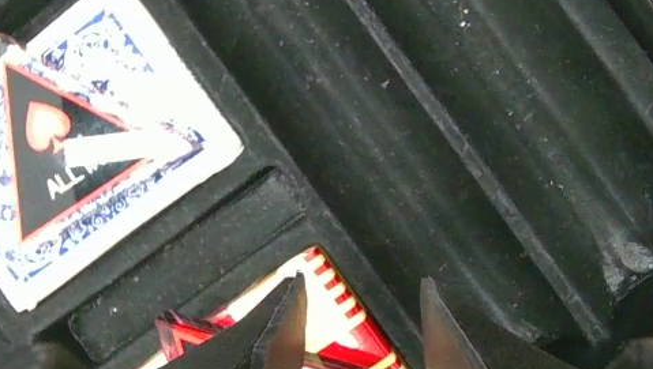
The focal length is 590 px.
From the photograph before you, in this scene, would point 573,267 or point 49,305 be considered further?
point 49,305

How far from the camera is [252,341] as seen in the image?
98 mm

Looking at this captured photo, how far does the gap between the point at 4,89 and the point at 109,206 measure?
0.046 m

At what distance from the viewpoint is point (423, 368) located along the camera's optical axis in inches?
7.03

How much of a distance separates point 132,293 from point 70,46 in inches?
3.30

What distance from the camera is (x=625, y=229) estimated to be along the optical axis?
179 millimetres

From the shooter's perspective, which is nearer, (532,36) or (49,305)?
(532,36)

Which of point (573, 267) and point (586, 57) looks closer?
point (586, 57)

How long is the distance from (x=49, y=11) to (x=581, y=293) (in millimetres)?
180

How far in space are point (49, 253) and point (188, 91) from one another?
68mm

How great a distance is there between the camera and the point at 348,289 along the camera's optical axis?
0.181 meters

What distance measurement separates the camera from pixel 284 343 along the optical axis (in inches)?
4.47

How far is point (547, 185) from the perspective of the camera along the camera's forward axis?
0.595ft

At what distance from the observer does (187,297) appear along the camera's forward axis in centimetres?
20.4

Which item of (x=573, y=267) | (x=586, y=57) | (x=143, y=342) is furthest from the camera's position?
(x=143, y=342)

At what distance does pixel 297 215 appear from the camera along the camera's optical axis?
0.633 feet

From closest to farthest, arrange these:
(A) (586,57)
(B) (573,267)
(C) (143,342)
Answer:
1. (A) (586,57)
2. (B) (573,267)
3. (C) (143,342)

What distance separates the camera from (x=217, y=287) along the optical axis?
193 millimetres

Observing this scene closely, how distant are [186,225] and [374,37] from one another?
0.274 ft

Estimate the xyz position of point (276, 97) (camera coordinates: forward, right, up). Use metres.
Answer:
(0.185, -0.015, 0.027)

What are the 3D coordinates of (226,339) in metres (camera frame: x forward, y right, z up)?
(0.100, -0.016, -0.025)

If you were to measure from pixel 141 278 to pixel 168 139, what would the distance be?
0.056 metres

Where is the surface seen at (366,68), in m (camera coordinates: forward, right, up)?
(0.182, 0.012, 0.036)
